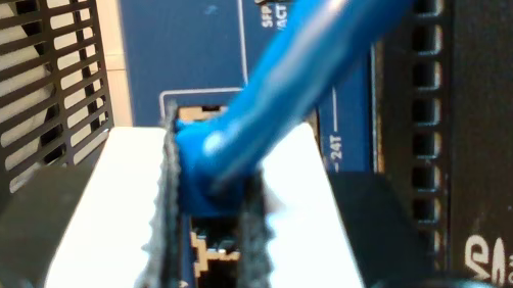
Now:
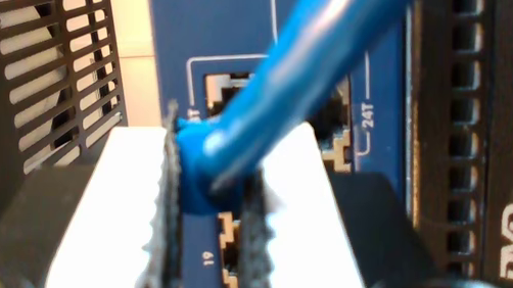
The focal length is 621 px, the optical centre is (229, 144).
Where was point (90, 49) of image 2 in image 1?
[78, 66]
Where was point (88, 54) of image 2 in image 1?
[76, 71]
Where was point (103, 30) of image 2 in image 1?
[91, 47]
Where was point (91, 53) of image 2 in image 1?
[79, 70]
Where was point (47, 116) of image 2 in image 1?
[34, 135]
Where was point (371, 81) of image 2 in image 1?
[338, 115]
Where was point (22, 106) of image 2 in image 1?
[9, 125]
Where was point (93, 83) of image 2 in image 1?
[81, 100]
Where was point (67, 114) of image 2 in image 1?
[56, 131]
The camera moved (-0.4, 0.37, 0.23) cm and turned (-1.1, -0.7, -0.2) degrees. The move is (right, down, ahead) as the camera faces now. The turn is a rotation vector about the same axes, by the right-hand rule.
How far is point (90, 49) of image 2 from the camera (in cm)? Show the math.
In image 1: (78, 66)
Lens distortion: small
With the camera's turn undone = (78, 66) rotated by (1.1, 0.7, 0.2) degrees = (86, 54)
Shift in y = 54 − 49 = 5 px, too small to triangulate
Depth by eye ≈ 49.3 cm
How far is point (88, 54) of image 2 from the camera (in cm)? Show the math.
In image 1: (76, 71)
Lens distortion: small
With the camera's turn undone = (76, 71) rotated by (1.1, 0.7, 0.2) degrees = (84, 59)
Shift in y = 59 − 54 = 5 px, too small to triangulate
Depth by eye ≈ 48.8 cm
